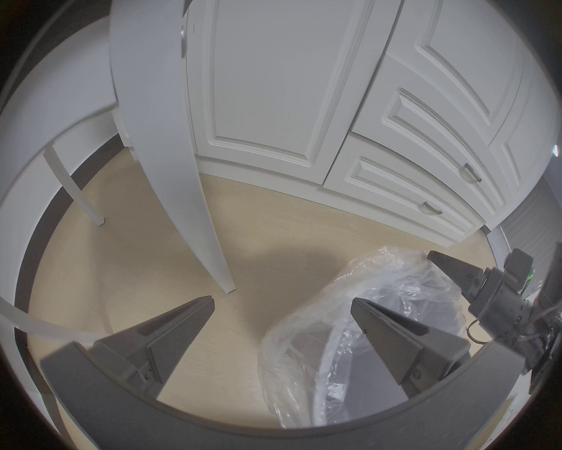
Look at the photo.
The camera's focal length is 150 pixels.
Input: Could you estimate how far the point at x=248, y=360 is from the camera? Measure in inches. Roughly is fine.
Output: Maybe 9 inches.
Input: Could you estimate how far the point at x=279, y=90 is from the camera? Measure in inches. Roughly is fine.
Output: Maybe 10 inches.
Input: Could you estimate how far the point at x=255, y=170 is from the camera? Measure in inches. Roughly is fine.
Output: Maybe 18 inches.
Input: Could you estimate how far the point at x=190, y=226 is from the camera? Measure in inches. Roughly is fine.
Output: Maybe 4 inches.
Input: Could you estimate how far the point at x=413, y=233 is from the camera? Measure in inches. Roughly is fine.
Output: Maybe 21 inches.
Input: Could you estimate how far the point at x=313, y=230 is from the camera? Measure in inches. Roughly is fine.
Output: Maybe 18 inches.
